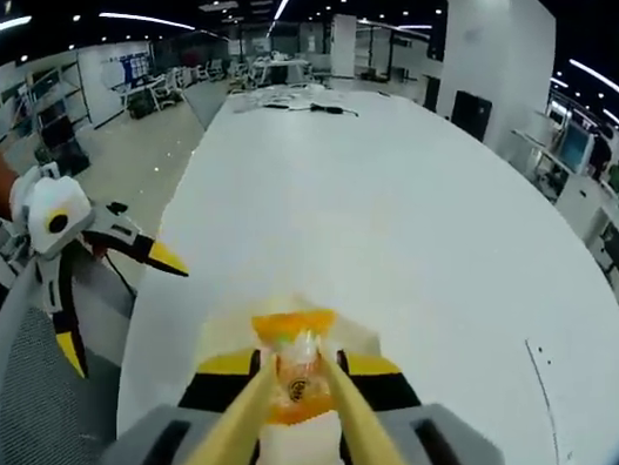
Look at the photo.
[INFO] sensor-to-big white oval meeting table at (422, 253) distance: 38.2 centimetres
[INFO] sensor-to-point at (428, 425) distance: 4.8 centimetres
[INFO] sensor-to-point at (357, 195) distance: 49.5 centimetres
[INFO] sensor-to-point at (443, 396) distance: 21.2 centimetres
